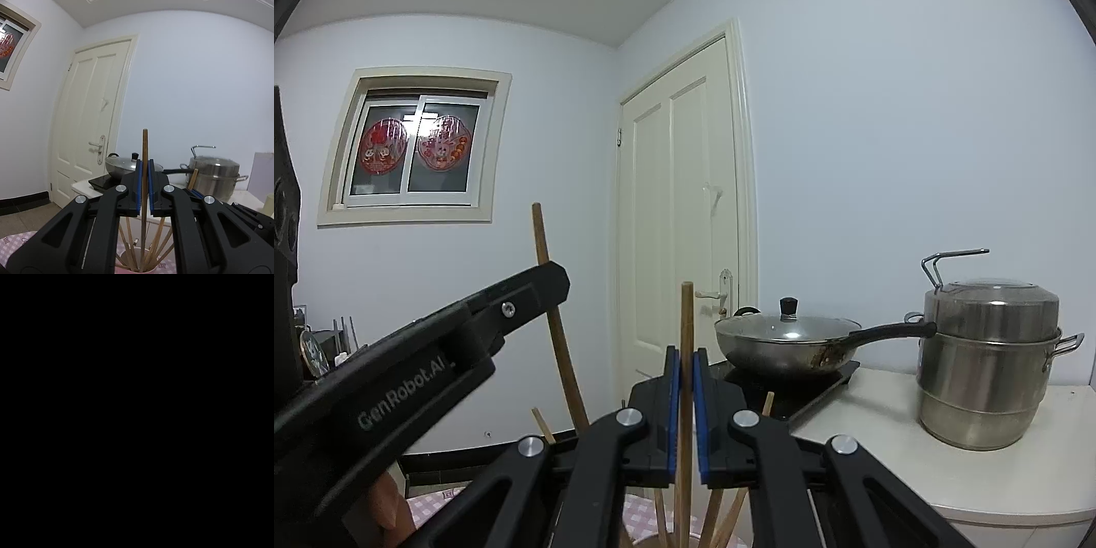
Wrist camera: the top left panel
sensor-to-surface at 187,124 distance: 33.4 inches.
est. distance the surface at 105,95 to the surface at 93,42: 34.2 inches.
d(the surface at 40,71, the surface at 134,39): 44.1 inches.
